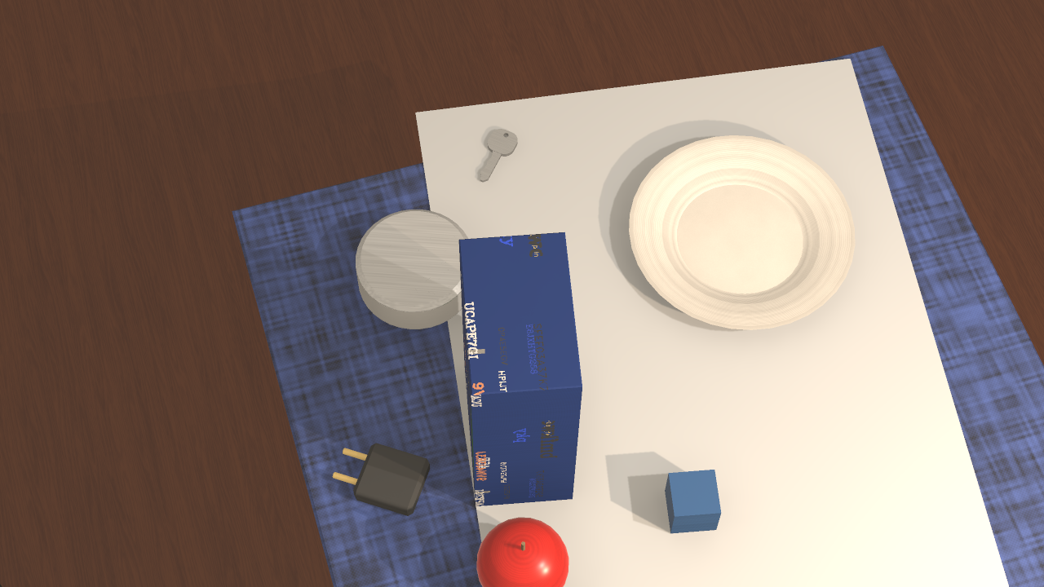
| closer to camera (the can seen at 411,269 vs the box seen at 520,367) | The box. |
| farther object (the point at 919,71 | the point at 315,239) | The point at 919,71. |
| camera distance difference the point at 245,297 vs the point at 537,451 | 1.10 metres. |
